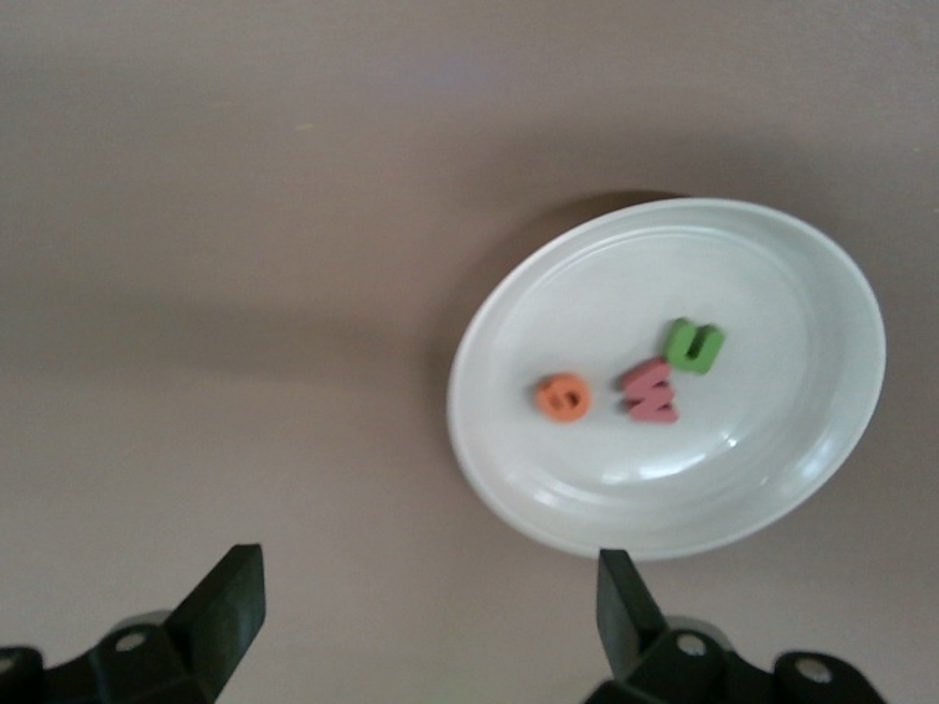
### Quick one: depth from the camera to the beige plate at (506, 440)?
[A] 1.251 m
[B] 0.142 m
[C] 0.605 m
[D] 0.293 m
D

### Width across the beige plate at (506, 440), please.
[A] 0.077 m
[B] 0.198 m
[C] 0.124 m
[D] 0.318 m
B

